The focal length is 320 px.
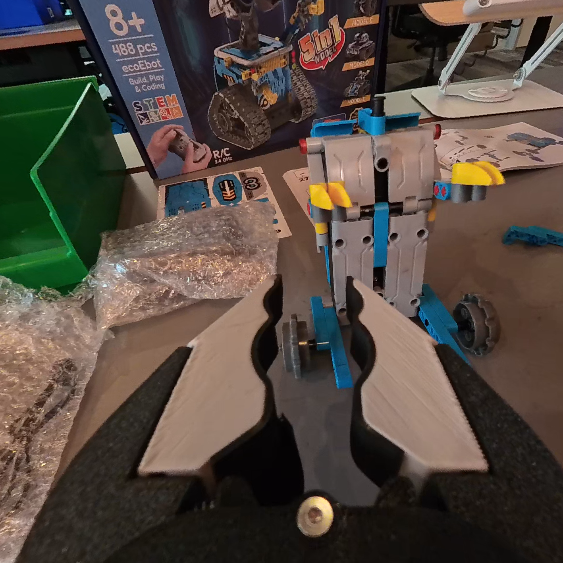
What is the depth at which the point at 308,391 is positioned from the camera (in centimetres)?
19.3

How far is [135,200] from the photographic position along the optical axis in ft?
1.368

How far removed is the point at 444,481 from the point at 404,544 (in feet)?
0.055

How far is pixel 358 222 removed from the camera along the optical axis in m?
0.176

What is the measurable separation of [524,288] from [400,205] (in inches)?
5.52

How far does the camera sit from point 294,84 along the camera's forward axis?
0.423 m

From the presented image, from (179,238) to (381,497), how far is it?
0.761 ft

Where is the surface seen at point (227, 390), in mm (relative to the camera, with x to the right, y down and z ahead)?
(-12, 27, 79)

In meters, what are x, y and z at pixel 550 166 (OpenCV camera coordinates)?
(0.317, -0.133, 0.350)

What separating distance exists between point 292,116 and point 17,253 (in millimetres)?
349

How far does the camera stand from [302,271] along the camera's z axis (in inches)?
10.91

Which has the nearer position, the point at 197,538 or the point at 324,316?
the point at 197,538

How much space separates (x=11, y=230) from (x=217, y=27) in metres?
0.309

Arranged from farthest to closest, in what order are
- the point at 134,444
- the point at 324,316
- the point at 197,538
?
the point at 324,316 > the point at 134,444 > the point at 197,538

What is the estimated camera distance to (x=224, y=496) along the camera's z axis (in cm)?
5.6

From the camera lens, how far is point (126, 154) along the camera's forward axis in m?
0.524

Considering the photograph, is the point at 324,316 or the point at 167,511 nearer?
the point at 167,511

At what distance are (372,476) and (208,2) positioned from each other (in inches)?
16.96

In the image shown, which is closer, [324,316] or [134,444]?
[134,444]

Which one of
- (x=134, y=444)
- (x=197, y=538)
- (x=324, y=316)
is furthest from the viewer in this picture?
(x=324, y=316)

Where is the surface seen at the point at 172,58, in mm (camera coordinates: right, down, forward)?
(-107, -228, 371)

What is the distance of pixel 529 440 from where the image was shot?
59mm

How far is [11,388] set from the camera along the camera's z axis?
199 millimetres
